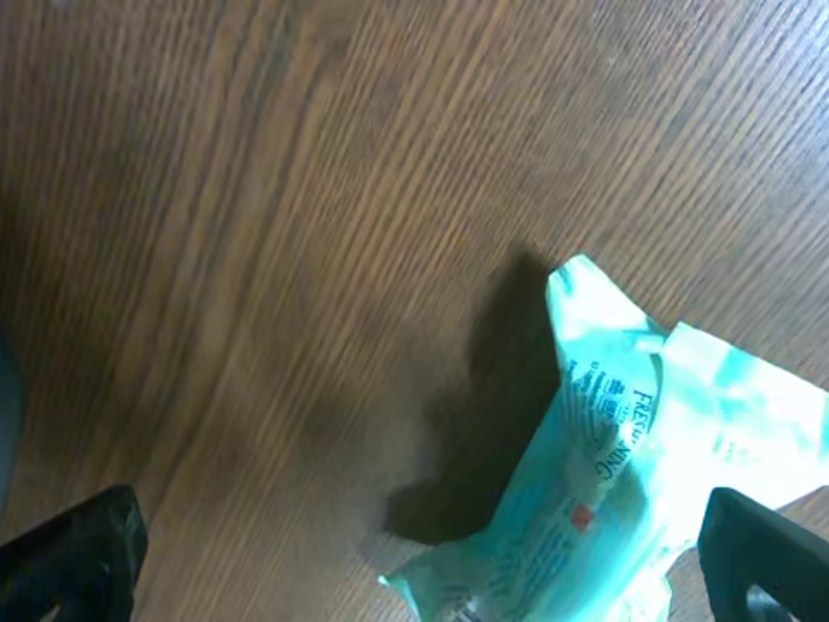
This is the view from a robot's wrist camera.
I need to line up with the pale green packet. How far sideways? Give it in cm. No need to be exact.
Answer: 6 right
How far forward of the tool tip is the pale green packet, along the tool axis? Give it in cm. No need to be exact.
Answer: 3
